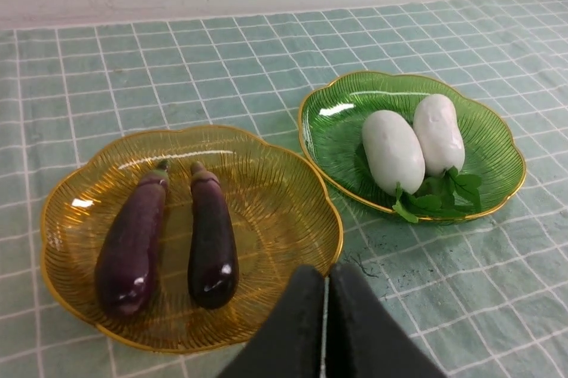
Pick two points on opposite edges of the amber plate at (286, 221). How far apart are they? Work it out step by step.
Actual span ≈ 23.9 cm
Edge pixels: (83, 319), (287, 150)
Apparent span = √((287 - 83)² + (319 - 150)²) = 265 px
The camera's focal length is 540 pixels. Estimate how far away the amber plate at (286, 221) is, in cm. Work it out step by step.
Depth = focal length × actual span / apparent span = 540 × 23.9 / 265 = 48.7 cm
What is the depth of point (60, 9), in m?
0.719
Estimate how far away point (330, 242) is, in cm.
48.0
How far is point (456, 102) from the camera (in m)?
0.662
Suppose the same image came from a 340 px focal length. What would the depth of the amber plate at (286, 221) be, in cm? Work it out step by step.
Depth = focal length × actual span / apparent span = 340 × 23.9 / 265 = 30.7 cm
